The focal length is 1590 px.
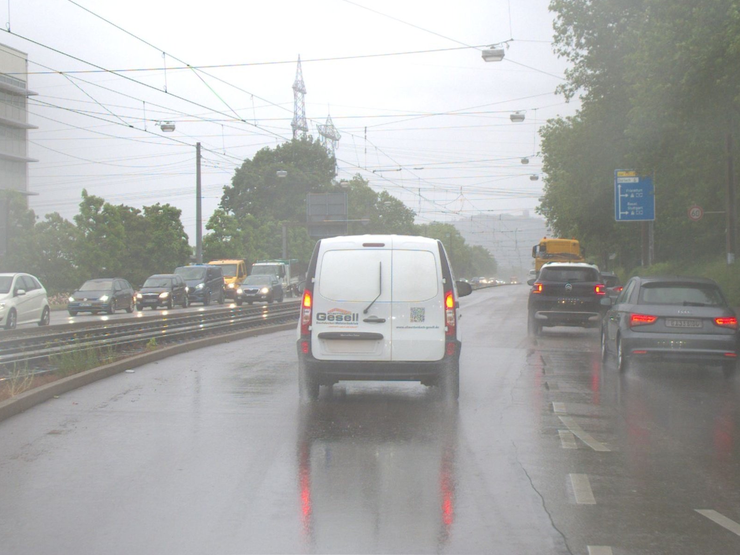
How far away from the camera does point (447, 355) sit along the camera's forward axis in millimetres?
16254

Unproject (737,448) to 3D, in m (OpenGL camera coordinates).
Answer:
(4.88, -2.25, -21.27)

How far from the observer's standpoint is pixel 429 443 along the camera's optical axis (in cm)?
1623

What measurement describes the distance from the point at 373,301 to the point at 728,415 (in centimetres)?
695

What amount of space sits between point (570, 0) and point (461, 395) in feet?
146

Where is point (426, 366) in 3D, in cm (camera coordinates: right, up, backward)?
(58, -90, -1624)

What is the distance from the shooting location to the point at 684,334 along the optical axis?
69.5ft

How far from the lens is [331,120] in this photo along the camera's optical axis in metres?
16.2

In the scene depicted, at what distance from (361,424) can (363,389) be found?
379 millimetres

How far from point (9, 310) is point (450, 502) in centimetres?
2802

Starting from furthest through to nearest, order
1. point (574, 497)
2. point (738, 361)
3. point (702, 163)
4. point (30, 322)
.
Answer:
point (702, 163) → point (30, 322) → point (738, 361) → point (574, 497)

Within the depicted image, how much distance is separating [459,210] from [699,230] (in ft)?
212

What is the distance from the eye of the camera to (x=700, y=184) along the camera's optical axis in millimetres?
77314

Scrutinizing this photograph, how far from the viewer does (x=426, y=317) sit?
53.4 ft

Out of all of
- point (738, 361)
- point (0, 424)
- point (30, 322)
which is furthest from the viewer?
point (30, 322)

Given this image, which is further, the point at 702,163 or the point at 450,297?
the point at 702,163

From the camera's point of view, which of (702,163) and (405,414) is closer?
(405,414)

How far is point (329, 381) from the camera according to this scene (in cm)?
1627

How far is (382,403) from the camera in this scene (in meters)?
16.2

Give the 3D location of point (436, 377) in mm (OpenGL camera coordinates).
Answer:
(673, -1007, -16265)

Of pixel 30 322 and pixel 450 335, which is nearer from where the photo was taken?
pixel 450 335

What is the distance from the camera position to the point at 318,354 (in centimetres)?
1636

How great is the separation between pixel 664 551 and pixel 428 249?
789 cm
